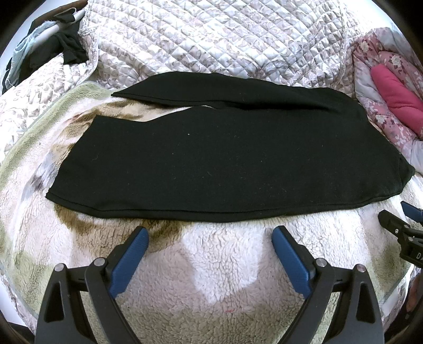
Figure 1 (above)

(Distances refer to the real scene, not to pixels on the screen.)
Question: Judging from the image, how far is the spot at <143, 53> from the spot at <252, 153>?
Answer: 412mm.

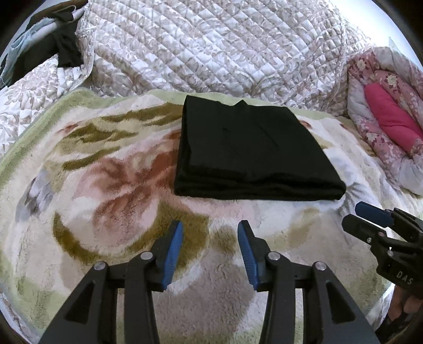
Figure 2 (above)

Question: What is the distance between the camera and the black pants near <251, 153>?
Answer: 167mm.

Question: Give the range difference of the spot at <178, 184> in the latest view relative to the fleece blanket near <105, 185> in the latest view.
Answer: -24mm.

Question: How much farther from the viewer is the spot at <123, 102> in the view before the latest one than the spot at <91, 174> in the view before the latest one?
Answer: 96mm.

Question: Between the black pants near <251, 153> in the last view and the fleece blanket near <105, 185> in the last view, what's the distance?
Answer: 176mm.

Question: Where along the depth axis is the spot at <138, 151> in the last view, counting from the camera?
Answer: 217mm.

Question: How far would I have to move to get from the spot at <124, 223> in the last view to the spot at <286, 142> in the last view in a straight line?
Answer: 217mm.

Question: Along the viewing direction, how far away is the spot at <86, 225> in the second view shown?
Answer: 129mm.

